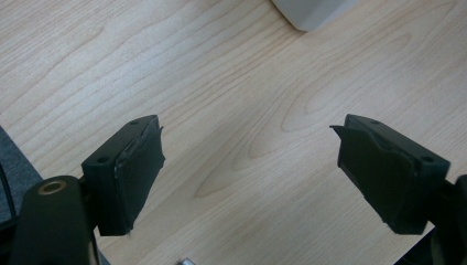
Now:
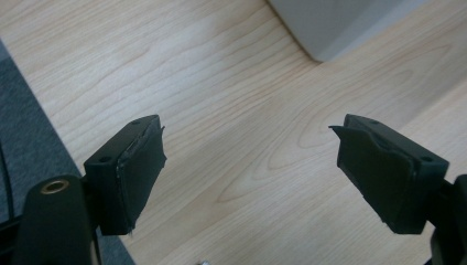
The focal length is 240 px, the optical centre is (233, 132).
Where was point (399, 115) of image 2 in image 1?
[394, 88]
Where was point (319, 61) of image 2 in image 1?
[303, 30]
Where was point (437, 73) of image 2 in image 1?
[439, 36]
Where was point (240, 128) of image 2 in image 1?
[216, 114]
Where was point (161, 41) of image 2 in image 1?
[117, 18]
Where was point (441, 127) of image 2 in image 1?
[440, 98]
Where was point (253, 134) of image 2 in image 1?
[231, 120]
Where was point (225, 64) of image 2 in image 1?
[194, 41]
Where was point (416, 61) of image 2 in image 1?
[416, 23]
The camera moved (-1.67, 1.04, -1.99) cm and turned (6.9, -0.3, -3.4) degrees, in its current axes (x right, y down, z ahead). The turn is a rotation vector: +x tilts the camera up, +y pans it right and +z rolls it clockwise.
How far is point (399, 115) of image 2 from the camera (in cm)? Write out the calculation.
In image 1: (394, 88)
Lens distortion: small
Corrected for the turn = (394, 88) rotated by (-6.9, 0.3, 3.4) degrees = (395, 127)
Parallax in y = 127 - 115 = 12 px
Pixels from centre = 127 - 132 = -5 px
Depth = (focal length · move down - pixels from centre · move ahead) / parallax = (240 · 1.04 - (-5) · (-1.99)) / 12 = (249.6 - 9.95) / 12 = 239.65 / 12 = 20.0 cm
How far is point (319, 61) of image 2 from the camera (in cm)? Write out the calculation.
In image 1: (303, 30)
Lens distortion: small
Corrected for the turn = (303, 30) rotated by (-6.9, 0.3, 3.4) degrees = (306, 67)
Parallax in x = 306 - 319 = -13 px
Pixels from centre = 306 - 233 = 73 px
Depth = (focal length · move right - pixels from centre · move ahead) / parallax = (240 · (-1.67) - 73 · (-1.99)) / (-13) = (-400.8 - (-145.27)) / (-13) = -255.53 / (-13) = 19.7 cm
